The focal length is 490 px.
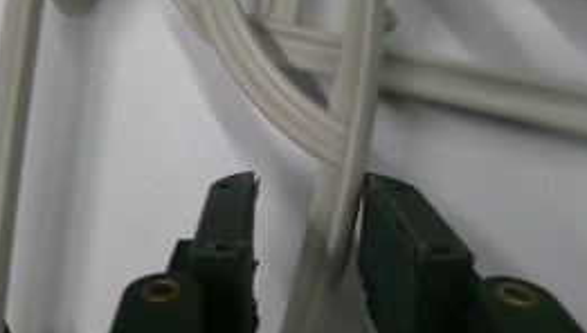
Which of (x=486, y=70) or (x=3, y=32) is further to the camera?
(x=3, y=32)

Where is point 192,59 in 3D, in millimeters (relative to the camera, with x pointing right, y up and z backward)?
(-30, 31, -141)

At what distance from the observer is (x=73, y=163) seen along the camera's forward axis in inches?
5.46

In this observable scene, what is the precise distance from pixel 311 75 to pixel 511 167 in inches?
2.15

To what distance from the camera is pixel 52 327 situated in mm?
128

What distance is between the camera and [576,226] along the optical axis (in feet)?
0.384

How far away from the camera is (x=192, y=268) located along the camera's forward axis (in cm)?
7.2

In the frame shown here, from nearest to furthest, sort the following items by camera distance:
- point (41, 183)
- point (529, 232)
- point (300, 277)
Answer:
point (300, 277), point (529, 232), point (41, 183)

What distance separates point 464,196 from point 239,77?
63 millimetres

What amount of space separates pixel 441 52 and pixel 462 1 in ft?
0.052

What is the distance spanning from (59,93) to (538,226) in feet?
0.448

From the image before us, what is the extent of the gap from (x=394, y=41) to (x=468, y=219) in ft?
0.166

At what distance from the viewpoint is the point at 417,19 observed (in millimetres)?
135

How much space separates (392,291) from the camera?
0.080 m

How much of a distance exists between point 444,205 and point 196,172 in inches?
2.55

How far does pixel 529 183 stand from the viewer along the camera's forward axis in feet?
0.396

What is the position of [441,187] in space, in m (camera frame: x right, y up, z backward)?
(0.036, -0.005, -0.123)

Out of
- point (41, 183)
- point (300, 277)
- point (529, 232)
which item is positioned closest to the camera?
point (300, 277)

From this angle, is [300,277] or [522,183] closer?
[300,277]

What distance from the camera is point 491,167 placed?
4.83 inches

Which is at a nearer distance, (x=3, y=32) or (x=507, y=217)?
(x=507, y=217)

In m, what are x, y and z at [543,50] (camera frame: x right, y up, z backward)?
(0.063, 0.029, -0.128)

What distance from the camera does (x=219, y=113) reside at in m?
0.136
